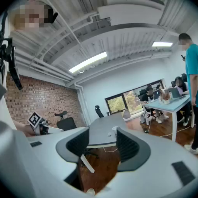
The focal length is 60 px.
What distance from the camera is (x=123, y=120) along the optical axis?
96.4cm

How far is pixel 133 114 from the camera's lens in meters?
2.67

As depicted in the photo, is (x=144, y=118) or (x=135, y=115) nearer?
(x=144, y=118)

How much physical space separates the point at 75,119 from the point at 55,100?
1.16 m

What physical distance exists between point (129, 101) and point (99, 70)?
6.737 ft

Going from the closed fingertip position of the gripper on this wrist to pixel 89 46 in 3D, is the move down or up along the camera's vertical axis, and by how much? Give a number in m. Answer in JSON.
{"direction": "up", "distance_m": 1.739}

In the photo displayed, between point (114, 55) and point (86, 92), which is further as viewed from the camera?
point (86, 92)

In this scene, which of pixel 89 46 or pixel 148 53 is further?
pixel 148 53

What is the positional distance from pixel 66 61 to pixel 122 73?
2.52 meters

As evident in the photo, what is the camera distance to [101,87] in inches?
113.94

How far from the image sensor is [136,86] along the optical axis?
2.52 meters

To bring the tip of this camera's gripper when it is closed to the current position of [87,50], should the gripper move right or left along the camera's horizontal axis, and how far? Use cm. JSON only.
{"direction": "left", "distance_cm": 42.7}

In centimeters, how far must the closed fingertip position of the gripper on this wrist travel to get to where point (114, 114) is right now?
165.6

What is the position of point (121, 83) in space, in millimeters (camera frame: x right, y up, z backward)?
(1104, 771, -2676)

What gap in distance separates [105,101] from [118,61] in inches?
75.55

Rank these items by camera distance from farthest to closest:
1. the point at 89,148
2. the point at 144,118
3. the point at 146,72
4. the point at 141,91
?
the point at 146,72 → the point at 141,91 → the point at 144,118 → the point at 89,148

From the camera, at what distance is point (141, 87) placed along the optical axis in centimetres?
254.3

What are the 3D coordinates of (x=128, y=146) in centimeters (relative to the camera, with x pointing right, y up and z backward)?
(4.0, -6.6, -6.2)

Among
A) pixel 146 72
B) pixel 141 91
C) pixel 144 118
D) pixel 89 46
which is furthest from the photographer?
pixel 146 72

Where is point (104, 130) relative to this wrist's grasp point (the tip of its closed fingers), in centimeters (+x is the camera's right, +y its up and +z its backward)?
(7.2, -45.1, -76.7)

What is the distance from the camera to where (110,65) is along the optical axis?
82.44 inches

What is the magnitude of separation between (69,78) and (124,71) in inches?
104.97

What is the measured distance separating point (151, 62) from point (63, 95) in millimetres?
4841

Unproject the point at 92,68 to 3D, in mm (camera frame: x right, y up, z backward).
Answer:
(-315, 1539, -2719)

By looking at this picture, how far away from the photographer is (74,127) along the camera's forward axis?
1.40 m

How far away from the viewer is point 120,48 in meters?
1.83

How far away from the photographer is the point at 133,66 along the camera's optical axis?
8.260 ft
